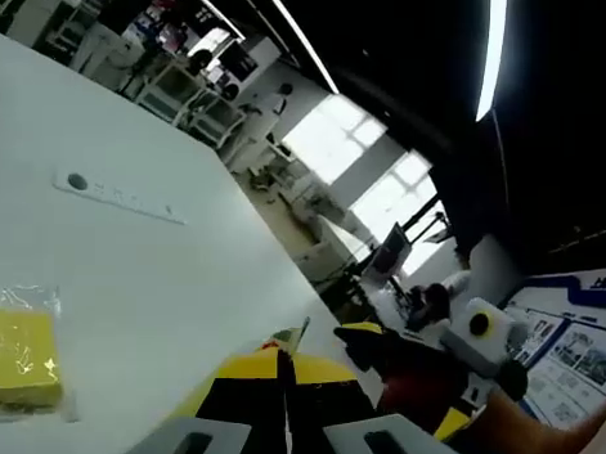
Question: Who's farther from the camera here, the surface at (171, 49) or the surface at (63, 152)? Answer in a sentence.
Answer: Ranking the surface at (171, 49) and the surface at (63, 152) by depth, the farther comes out as the surface at (171, 49).

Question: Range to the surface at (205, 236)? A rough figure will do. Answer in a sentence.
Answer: The surface at (205, 236) sits 0.6 metres from the camera.

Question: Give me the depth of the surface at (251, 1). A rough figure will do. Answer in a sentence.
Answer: The distance from the camera to the surface at (251, 1) is 4.0 metres.

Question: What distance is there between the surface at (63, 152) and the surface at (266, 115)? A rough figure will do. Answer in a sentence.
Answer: The surface at (63, 152) and the surface at (266, 115) sit about 3.3 metres from each other.

